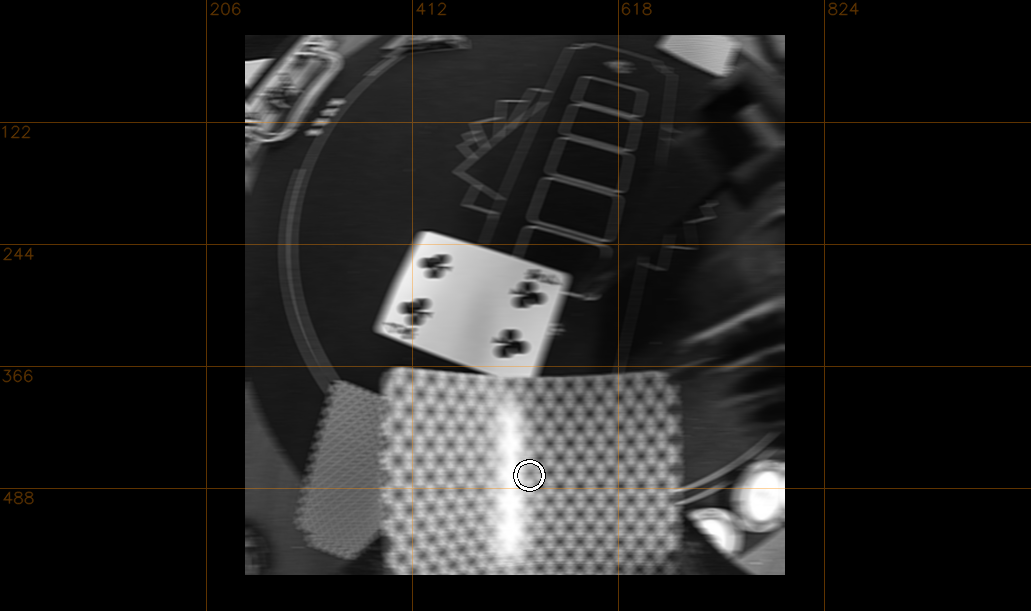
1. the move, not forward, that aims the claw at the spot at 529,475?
0.3 cm left; 3.5 cm up
